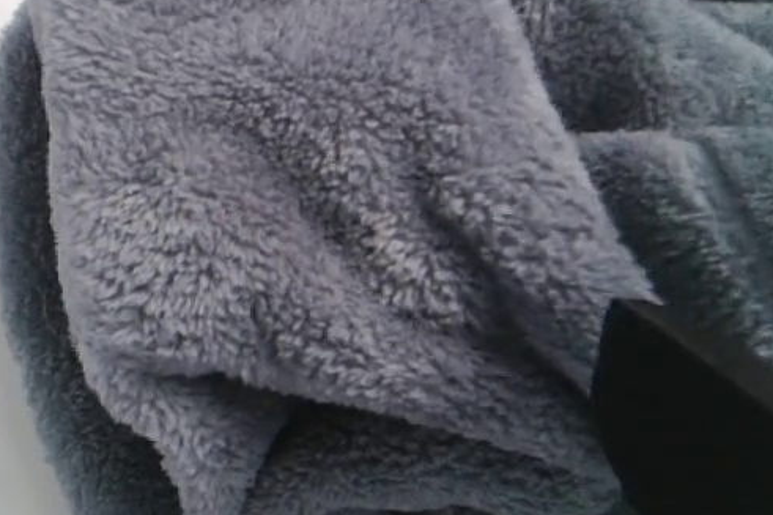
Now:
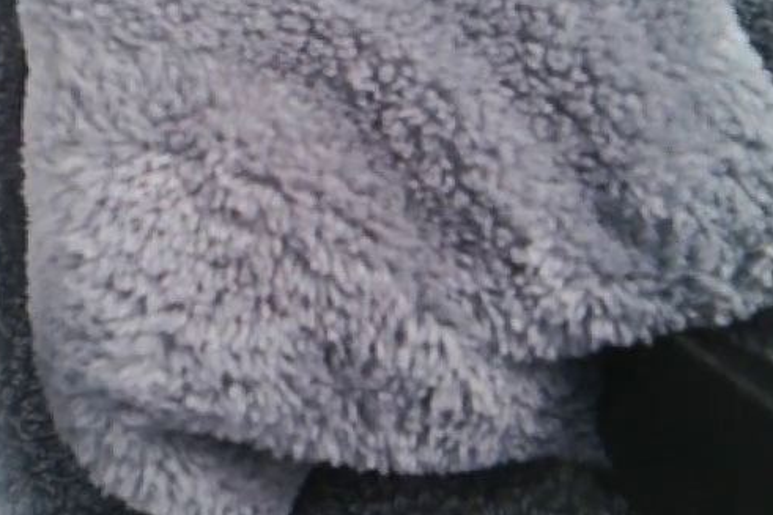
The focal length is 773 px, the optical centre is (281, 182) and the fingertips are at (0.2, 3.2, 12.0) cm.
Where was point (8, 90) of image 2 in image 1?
[41, 149]
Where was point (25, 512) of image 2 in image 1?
[78, 464]
